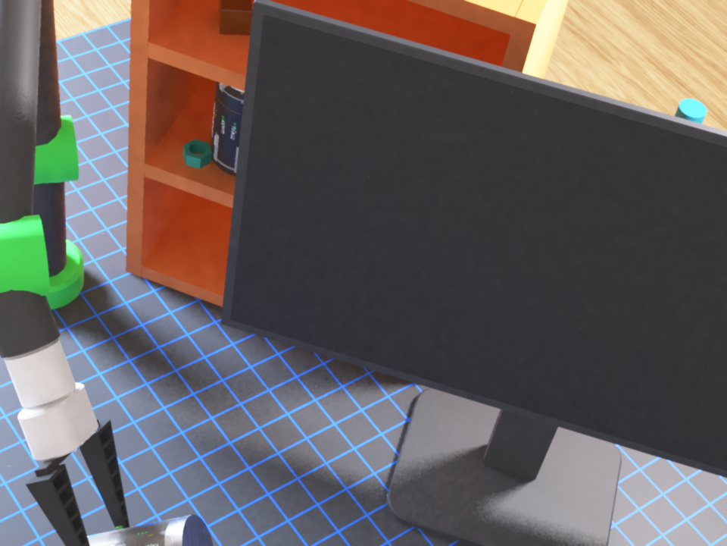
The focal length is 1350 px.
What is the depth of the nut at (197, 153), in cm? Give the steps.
Actual span ~ 2.8 cm
Edge pixels: (183, 153), (211, 153)
Apparent span = 211 - 183 = 28 px
Distance from the camera = focal length * actual span / apparent span = 1350 * 2.8 / 28 = 135.0 cm
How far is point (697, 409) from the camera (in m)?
1.202
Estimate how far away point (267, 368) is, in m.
1.410
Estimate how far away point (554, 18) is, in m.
1.294
